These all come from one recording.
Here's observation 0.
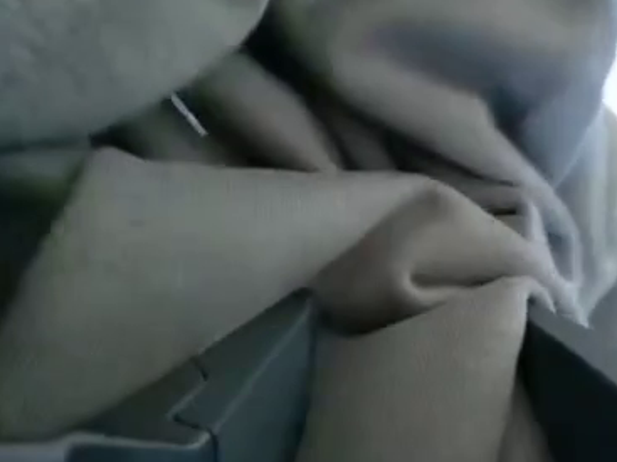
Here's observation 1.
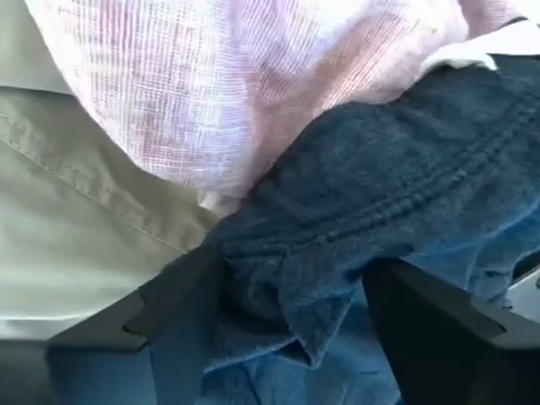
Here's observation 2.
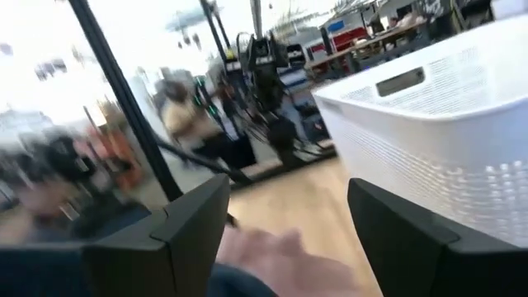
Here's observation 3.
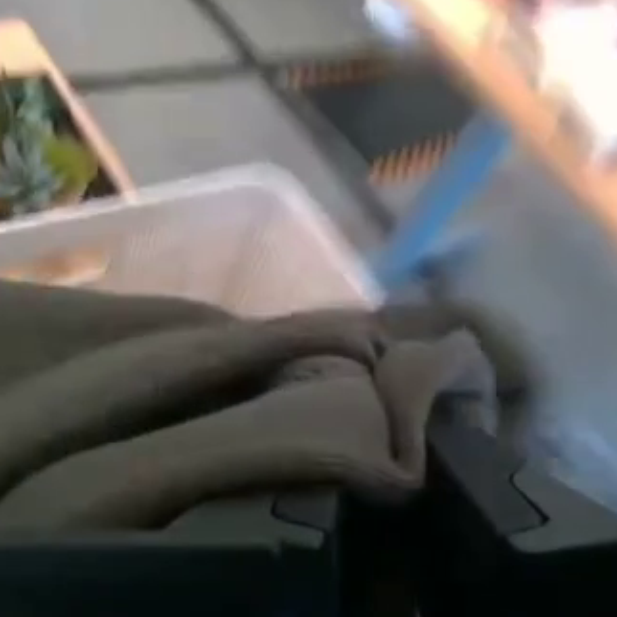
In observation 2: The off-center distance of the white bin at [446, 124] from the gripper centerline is 67 mm right.
